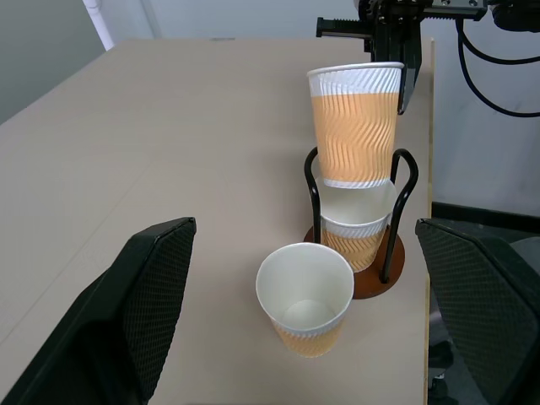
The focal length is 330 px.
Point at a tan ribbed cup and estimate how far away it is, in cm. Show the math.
Position in the image: (353, 96)
Edge pixels: (355, 65), (365, 187)
Size in the image = sqrt((365 - 355)^2 + (187 - 65)^2) = 122 px
Real size: about 9.0 cm
Distance = focal length * real size / size in the image = 330 * 9.0 / 122 = 24.3 cm
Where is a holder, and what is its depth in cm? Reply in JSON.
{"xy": [315, 236], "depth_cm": 28.8}
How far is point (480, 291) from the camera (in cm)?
7.3
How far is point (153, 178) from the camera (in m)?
0.488
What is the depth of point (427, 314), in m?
0.303
